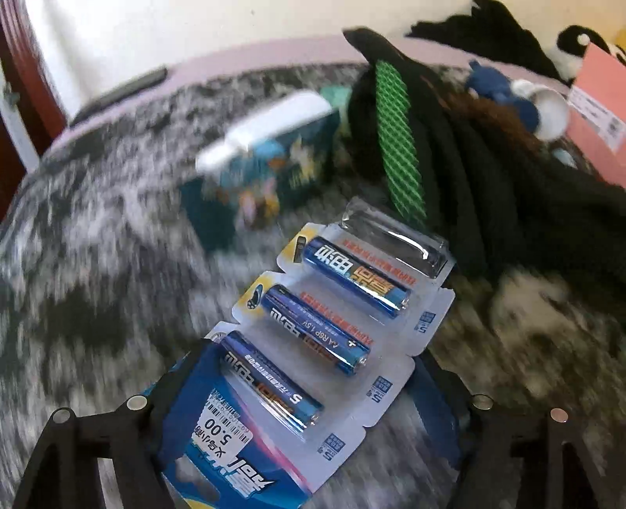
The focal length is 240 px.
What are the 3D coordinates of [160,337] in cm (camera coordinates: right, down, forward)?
(-8.2, 4.2, 11.8)

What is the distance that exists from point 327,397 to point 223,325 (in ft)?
0.19

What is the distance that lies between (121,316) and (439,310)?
6.98 inches

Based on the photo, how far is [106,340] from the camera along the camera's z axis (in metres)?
0.11

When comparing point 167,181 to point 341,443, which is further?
point 167,181

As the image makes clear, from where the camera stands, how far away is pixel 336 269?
105 millimetres

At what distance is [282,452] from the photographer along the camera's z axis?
0.08 meters

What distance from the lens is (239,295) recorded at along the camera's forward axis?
123 mm

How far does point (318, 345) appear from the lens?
9.4 cm

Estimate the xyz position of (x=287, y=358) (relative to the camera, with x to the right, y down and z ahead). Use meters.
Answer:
(-0.008, 0.039, 0.096)

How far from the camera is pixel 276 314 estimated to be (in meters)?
0.10

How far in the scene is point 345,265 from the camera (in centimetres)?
10.6

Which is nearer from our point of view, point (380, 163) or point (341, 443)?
point (341, 443)

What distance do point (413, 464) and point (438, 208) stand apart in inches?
4.89

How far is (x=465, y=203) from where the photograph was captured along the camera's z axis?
0.312 feet

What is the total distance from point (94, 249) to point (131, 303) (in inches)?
2.39

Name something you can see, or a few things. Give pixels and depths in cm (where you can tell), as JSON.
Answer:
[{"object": "teal picture box", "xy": [266, 168]}, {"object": "grey mottled fleece blanket", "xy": [98, 274], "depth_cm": 12.7}]
